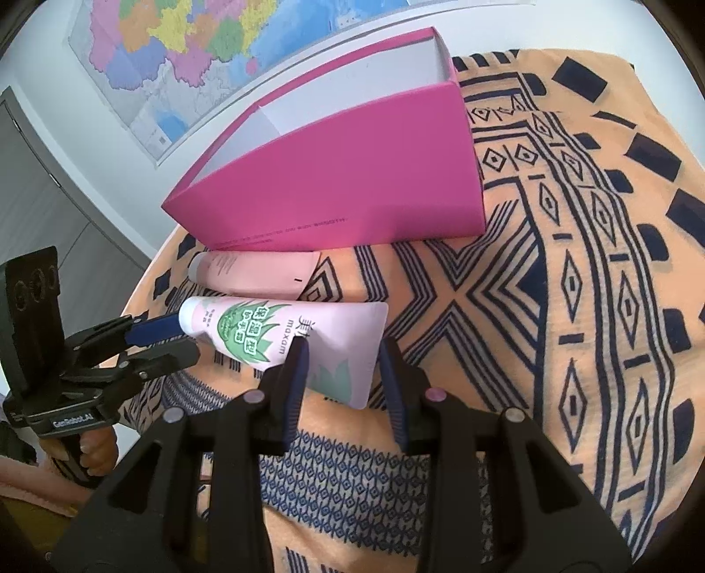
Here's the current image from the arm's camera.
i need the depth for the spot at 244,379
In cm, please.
18.4 cm
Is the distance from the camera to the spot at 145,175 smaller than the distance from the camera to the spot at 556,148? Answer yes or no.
no
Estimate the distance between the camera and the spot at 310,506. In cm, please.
10.7 cm
